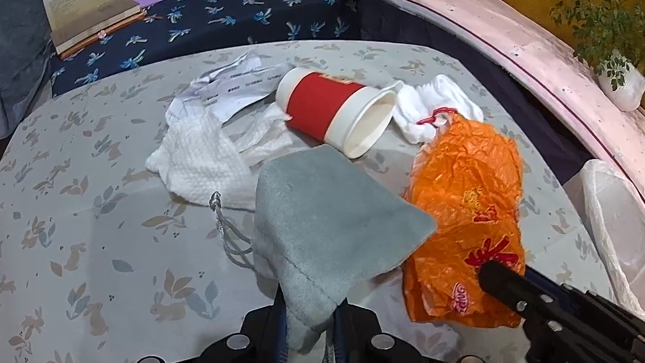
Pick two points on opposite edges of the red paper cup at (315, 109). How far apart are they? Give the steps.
True size ≈ 10.0 cm
Edges: (275, 100), (386, 127)
Apparent size = √((386 − 275)² + (127 − 100)²) = 114 px
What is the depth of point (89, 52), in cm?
39.1
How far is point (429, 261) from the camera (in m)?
0.155
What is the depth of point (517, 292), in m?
0.118
